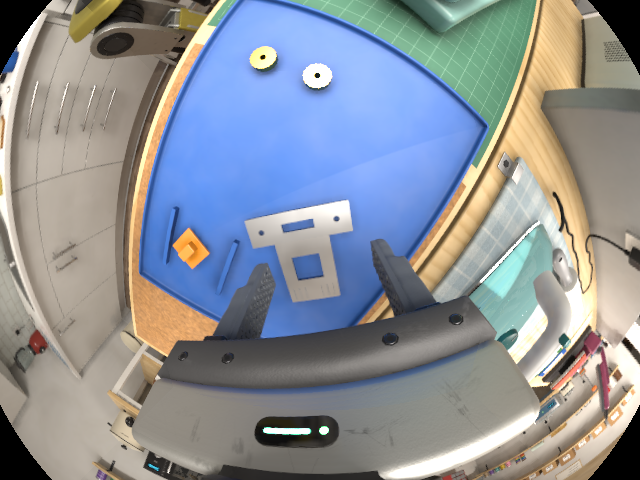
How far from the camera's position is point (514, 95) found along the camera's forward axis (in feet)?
0.48

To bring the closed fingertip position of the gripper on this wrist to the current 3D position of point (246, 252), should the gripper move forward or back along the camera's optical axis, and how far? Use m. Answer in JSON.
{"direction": "forward", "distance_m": 0.074}

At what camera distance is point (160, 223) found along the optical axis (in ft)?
0.70

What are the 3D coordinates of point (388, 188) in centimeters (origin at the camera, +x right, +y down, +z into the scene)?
(6.6, -5.0, 19.8)

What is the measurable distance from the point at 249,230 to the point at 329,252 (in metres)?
0.08

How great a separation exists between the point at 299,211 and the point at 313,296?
100mm

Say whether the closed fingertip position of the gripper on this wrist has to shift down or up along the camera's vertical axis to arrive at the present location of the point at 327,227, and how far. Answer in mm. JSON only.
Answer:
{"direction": "up", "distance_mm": 29}

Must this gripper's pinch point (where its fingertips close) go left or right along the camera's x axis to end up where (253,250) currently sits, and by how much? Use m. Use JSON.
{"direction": "left", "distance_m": 0.072}

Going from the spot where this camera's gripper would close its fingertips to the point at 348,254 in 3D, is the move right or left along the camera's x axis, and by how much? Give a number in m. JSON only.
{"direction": "right", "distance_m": 0.029}

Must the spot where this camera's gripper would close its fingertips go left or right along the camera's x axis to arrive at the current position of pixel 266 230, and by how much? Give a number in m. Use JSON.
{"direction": "left", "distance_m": 0.054}

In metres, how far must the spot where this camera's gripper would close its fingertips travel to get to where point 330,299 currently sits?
0.11

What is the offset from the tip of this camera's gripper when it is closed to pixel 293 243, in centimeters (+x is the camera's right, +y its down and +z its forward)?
(-2.7, -1.3, 6.5)

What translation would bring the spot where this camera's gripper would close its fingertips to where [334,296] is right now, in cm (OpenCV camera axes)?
(1.6, 4.9, 9.5)

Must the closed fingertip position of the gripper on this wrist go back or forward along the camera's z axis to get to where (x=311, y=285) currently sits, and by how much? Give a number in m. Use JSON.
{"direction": "forward", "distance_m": 0.084}

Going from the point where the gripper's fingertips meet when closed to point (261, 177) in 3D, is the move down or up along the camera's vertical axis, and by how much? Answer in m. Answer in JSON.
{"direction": "up", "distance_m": 0.076}

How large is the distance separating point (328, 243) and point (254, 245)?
0.08 meters

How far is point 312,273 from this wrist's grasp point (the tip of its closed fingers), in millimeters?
85

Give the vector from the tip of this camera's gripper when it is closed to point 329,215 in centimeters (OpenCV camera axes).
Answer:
(0.8, -4.0, 5.3)

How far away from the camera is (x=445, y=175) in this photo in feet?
0.62

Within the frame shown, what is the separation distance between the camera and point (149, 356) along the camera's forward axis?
0.92m
